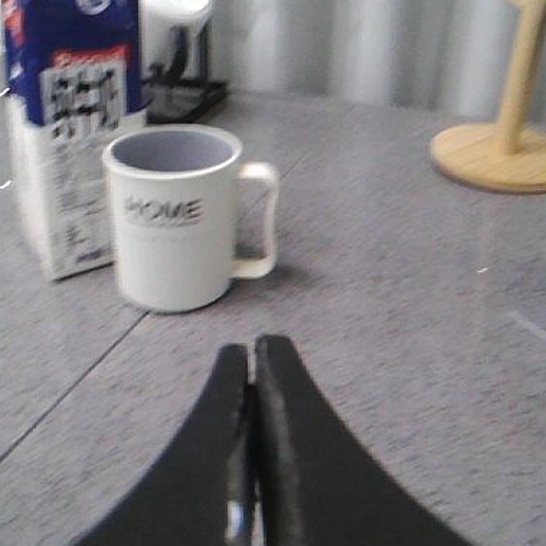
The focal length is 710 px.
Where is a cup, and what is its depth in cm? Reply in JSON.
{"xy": [163, 219], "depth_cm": 41.4}
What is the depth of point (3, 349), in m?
0.419
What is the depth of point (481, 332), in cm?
43.2
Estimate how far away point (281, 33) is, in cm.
83.1
